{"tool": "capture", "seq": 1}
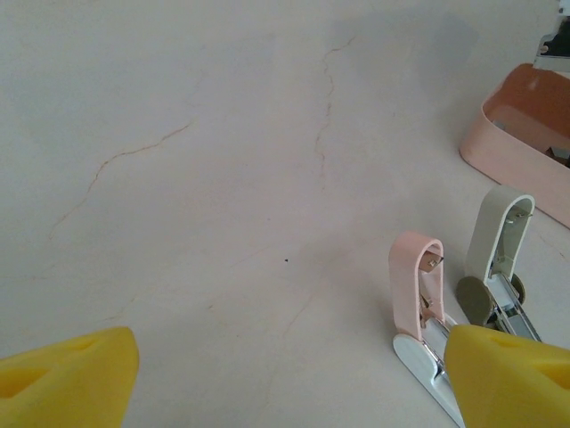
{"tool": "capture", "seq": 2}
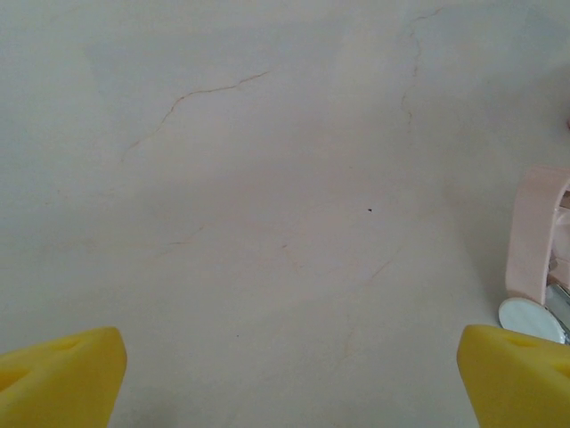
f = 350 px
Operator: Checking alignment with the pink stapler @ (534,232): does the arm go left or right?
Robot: Should be right.
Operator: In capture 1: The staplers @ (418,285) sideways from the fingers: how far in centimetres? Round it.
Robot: 6 cm right, roughly.
